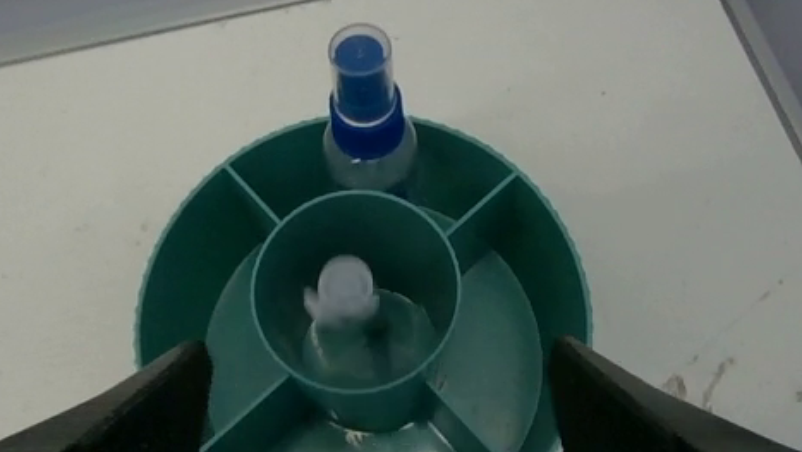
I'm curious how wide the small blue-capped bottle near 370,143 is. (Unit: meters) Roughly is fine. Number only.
0.02

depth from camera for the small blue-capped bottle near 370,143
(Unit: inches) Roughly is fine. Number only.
8

